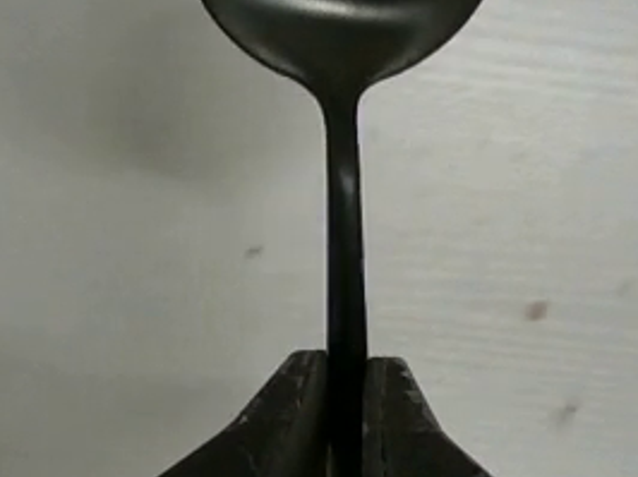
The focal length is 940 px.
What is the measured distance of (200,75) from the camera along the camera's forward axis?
0.706 ft

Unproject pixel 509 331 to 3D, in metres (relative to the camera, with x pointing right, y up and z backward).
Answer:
(0.047, -0.023, -0.227)

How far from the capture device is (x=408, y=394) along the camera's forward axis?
0.395 feet

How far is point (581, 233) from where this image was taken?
0.751 ft

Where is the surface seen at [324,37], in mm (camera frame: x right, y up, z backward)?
(1, 28, -134)

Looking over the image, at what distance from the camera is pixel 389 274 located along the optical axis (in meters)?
0.22

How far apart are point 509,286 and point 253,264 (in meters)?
0.06

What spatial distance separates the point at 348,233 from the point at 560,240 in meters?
0.10

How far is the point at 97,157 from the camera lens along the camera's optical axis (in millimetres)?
212

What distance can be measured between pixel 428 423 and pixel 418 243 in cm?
11.6

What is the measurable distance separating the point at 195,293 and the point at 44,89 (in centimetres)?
5.5

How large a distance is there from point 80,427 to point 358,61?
118 millimetres

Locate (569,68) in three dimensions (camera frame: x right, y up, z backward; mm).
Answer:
(62, 42, -228)

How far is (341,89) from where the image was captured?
13.8 centimetres

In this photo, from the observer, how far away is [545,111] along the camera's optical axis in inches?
8.94

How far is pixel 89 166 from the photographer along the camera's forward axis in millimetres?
212

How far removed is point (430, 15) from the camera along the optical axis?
0.14 m

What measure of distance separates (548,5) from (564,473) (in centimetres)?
11.6
